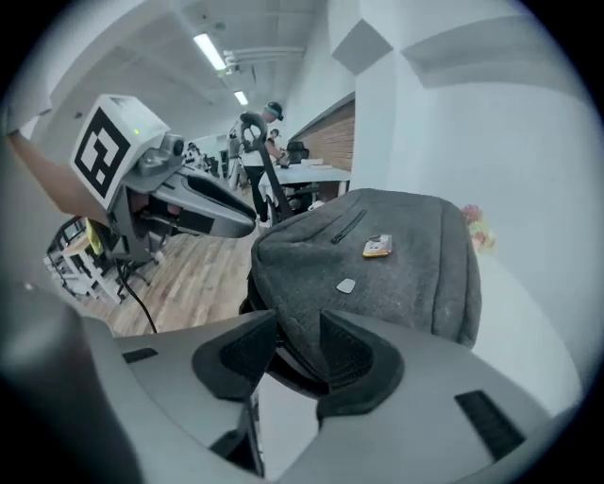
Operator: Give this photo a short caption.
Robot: Gripper reaching toward a grey backpack
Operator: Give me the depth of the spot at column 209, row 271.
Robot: 1.262 metres
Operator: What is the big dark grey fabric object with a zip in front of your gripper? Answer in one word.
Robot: Backpack
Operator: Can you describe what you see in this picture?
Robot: A dark grey backpack sits on a white surface in front of my gripper, with another gripper device bearing a black and white marker on the left and people in the room behind.
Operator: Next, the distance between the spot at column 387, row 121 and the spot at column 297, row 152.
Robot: 2.207 metres
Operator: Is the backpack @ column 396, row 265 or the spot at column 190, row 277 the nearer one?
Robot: The backpack @ column 396, row 265
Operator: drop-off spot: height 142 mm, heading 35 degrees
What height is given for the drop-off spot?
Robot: The drop-off spot's height is 142 mm.
